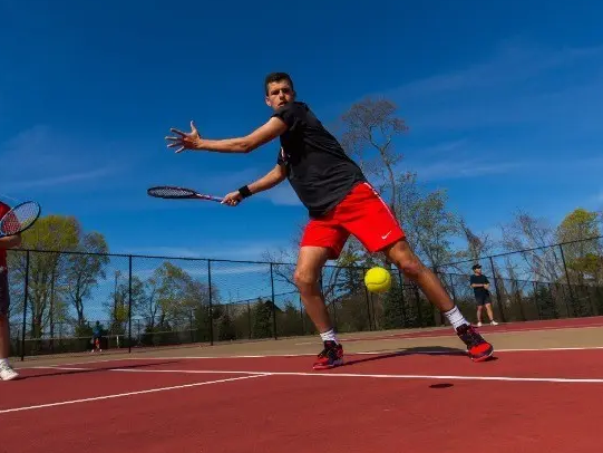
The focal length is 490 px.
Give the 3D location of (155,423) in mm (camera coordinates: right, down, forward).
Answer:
(-577, 773, 1952)

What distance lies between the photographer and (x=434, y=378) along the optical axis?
260cm

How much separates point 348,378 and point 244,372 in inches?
43.8

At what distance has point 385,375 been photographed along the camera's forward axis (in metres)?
2.91

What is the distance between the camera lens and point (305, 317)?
71.6ft

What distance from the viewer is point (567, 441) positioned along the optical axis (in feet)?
4.31

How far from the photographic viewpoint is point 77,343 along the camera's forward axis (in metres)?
20.6

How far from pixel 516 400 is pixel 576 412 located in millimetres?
284

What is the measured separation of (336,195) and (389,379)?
1426mm

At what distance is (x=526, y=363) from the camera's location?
3.01 metres

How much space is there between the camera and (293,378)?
10.1 ft

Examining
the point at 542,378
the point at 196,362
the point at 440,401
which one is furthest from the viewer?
the point at 196,362

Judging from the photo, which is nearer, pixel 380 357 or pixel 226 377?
pixel 226 377

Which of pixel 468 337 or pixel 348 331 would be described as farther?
pixel 348 331

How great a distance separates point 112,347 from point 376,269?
15501 millimetres

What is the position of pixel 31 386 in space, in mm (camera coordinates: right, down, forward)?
(-2068, 1224, 3735)

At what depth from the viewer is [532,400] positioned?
1.88 metres

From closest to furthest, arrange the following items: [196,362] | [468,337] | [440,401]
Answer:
[440,401] < [468,337] < [196,362]

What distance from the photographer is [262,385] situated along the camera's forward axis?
9.45ft

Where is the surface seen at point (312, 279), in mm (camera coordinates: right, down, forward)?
(81, 408, 3849)

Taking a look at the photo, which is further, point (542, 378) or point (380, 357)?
point (380, 357)

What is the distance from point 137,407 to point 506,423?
1.65 m

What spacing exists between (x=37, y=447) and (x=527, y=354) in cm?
306
